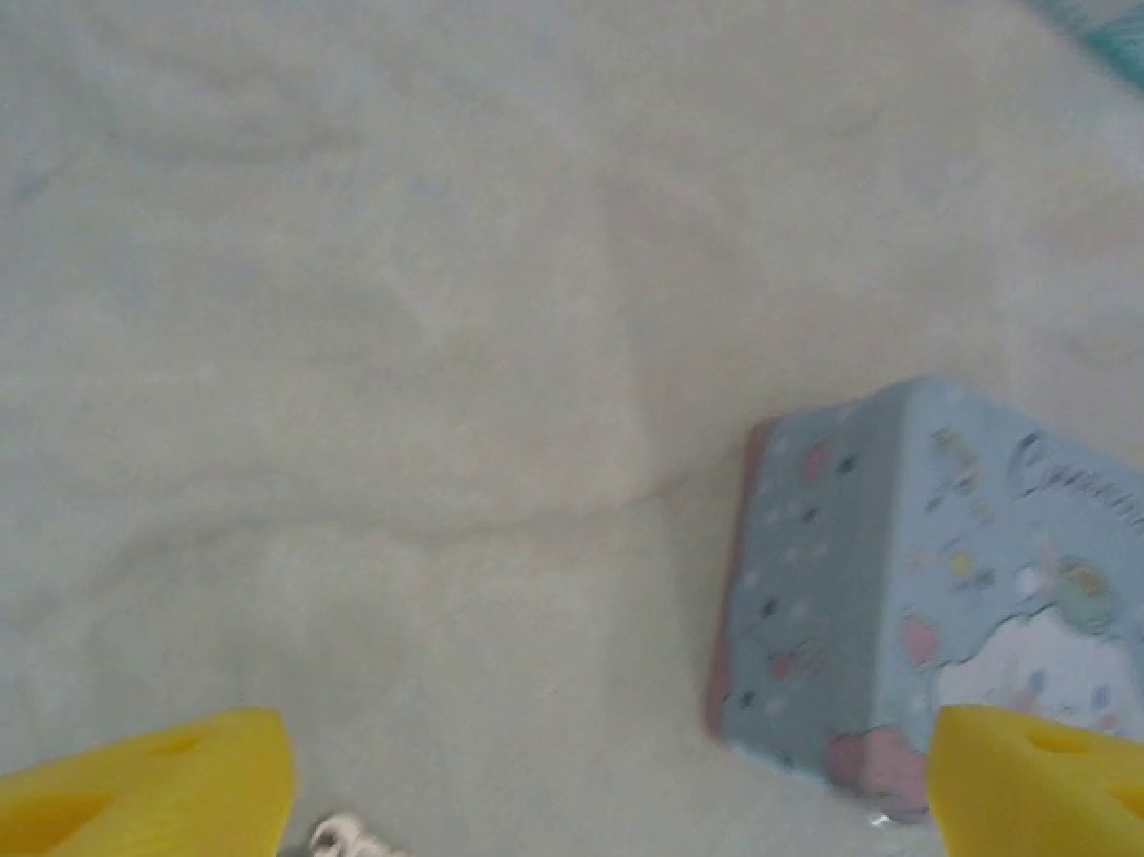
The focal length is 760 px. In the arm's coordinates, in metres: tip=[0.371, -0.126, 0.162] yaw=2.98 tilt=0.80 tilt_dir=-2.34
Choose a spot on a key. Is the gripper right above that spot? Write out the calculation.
Key: pixel (340, 844)
Going straight down, the gripper lands at: (359, 665)
Offset right in the picture ≈ -0.003 m
Offset up in the picture ≈ -0.048 m
Picture right, in the arm's axes = (cos(yaw), sin(yaw)) = (cos(2.98), sin(2.98)) = (-0.987, 0.161)
Picture up, in the arm's axes = (-sin(yaw), cos(yaw)) = (-0.161, -0.987)
Move = offset right × picture right + offset up × picture up = -0.003 × (-0.987, 0.161) + (-0.048) × (-0.161, -0.987) = (0.011, 0.047) m
Target = tip + move = (0.371, -0.126) + (0.011, 0.047) = (0.382, -0.079) m
Distance to move = √(0.011² + 0.047²) = 0.048 m
Lined up (within 0.02 m)? 0.048 ≥ 0.02, so no
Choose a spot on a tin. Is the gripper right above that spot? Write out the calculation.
Tin: pixel (959, 576)
Going straight down, the gripper lands at: (359, 665)
Offset right in the picture ≈ 0.154 m
Offset up in the picture ≈ 0.023 m
Picture right, in the arm's axes = (cos(yaw), sin(yaw)) = (cos(2.98), sin(2.98)) = (-0.987, 0.161)
Picture up, in the arm's axes = (-sin(yaw), cos(yaw)) = (-0.161, -0.987)
Move = offset right × picture right + offset up × picture up = 0.154 × (-0.987, 0.161) + 0.023 × (-0.161, -0.987) = (-0.156, 0.002) m
Target = tip + move = (0.371, -0.126) + (-0.156, 0.002) = (0.215, -0.124) m
Distance to move = √((-0.156)² + 0.002²) = 0.156 m
Lined up (within 0.02 m)? 0.156 ≥ 0.02, so no
